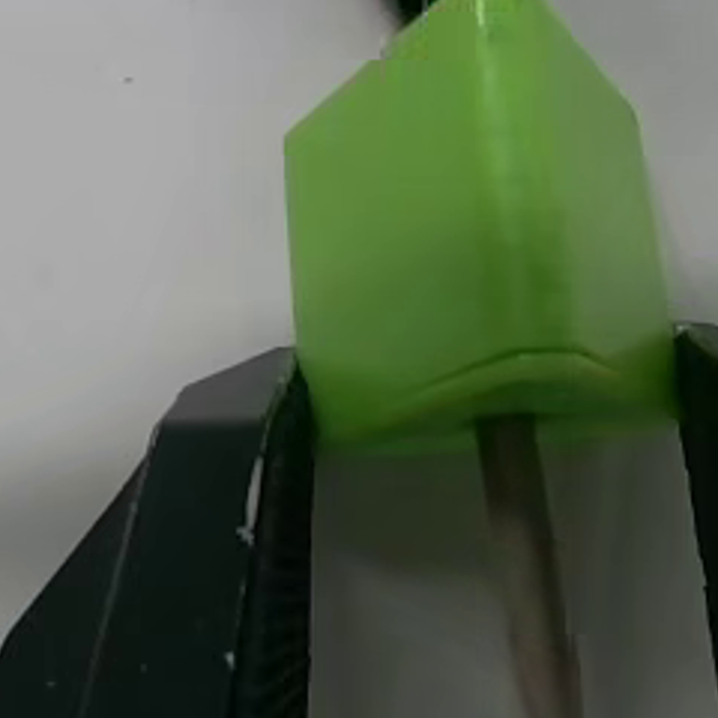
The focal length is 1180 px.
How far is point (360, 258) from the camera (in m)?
0.092
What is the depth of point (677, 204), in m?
0.108
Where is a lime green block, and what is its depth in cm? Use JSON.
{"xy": [471, 207], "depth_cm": 8.3}
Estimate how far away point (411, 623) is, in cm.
9.8
